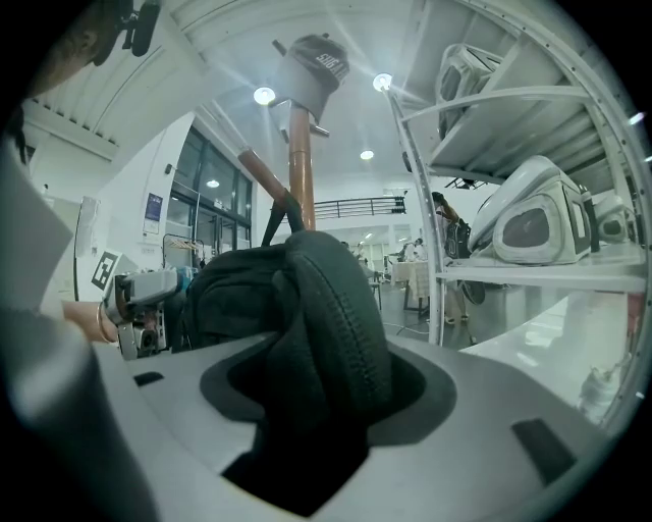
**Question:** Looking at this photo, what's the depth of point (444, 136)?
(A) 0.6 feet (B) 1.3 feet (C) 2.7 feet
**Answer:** (B)

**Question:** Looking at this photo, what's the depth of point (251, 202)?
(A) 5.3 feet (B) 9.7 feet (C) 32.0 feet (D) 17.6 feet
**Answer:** (D)

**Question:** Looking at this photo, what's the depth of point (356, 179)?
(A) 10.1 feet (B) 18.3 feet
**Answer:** (B)

